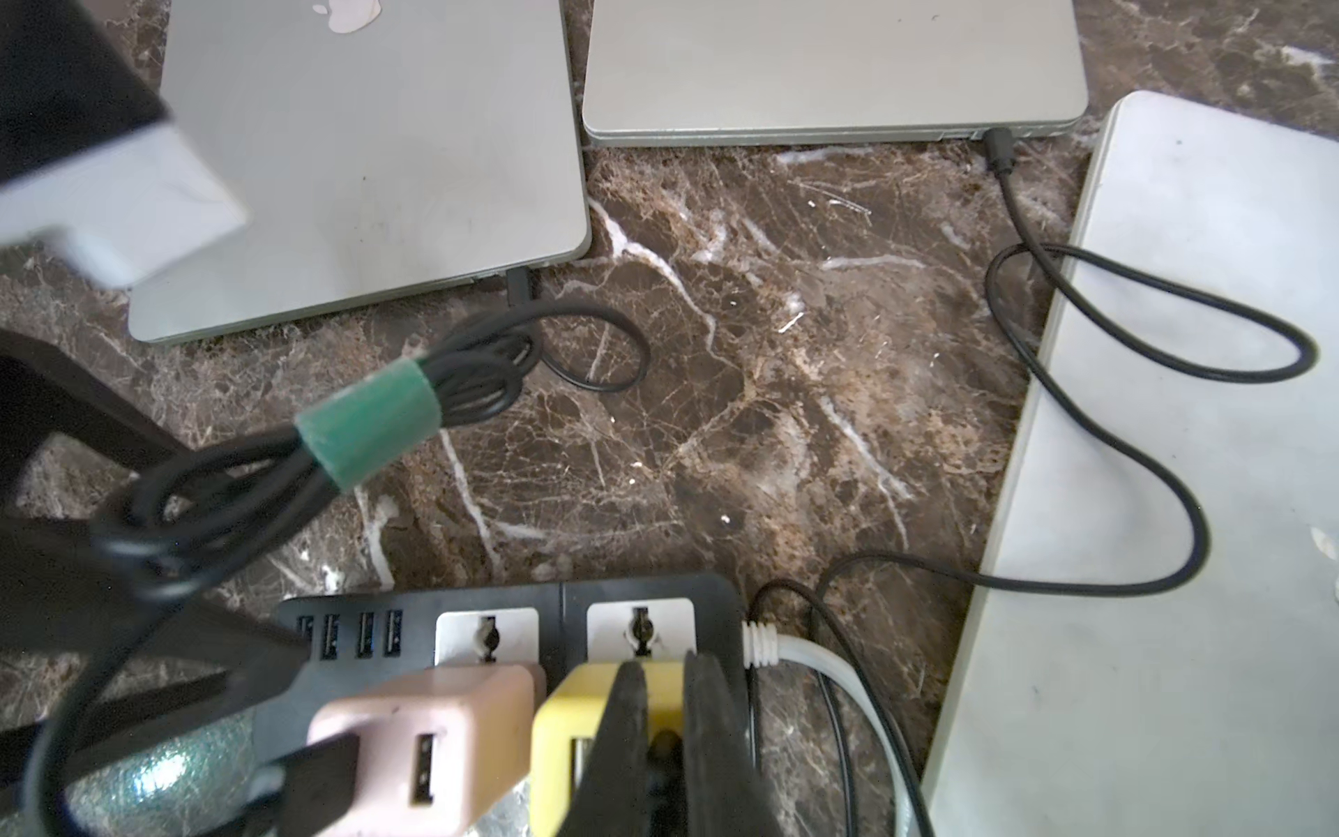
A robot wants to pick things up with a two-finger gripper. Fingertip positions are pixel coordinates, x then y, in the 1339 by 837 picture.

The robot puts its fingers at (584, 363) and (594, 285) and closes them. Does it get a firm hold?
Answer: Yes

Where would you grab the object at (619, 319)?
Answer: [[593, 283], [601, 362]]

